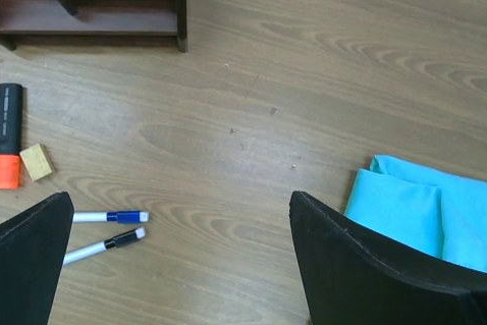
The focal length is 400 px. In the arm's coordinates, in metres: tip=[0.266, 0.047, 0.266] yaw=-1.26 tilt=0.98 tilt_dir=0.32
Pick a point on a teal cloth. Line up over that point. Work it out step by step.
Teal cloth: pixel (455, 218)
Going straight down, the gripper lands at: (191, 196)
Gap right in the image ≈ 0.244 m
Gap up in the image ≈ -0.023 m
Image right, in the arm's axes = (cos(yaw), sin(yaw)) = (cos(-1.26), sin(-1.26)) = (0.306, -0.952)
Image up, in the arm's axes = (-sin(yaw), cos(yaw)) = (0.952, 0.306)
Move = gap right · image right + gap up · image up = 0.244 · (0.306, -0.952) + (-0.023) · (0.952, 0.306) = (0.053, -0.239) m
New position = tip + move = (0.266, 0.047) + (0.053, -0.239) = (0.319, -0.192) m
Distance to move = √(0.053² + (-0.239)²) = 0.245 m
Lined up to begin with (within 0.02 m)? 0.245 ≥ 0.02, so no
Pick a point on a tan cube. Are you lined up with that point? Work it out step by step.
Tan cube: pixel (35, 157)
Going straight down, the gripper lands at: (191, 196)
Gap right in the image ≈ -0.153 m
Gap up in the image ≈ 0.039 m
Image right, in the arm's axes = (cos(yaw), sin(yaw)) = (cos(-1.26), sin(-1.26)) = (0.306, -0.952)
Image up, in the arm's axes = (-sin(yaw), cos(yaw)) = (0.952, 0.306)
Move = gap right · image right + gap up · image up = -0.153 · (0.306, -0.952) + 0.039 · (0.952, 0.306) = (-0.010, 0.158) m
New position = tip + move = (0.266, 0.047) + (-0.010, 0.158) = (0.256, 0.205) m
Distance to move = √((-0.010)² + 0.158²) = 0.158 m
Lined up (within 0.02 m)? 0.158 ≥ 0.02, so no
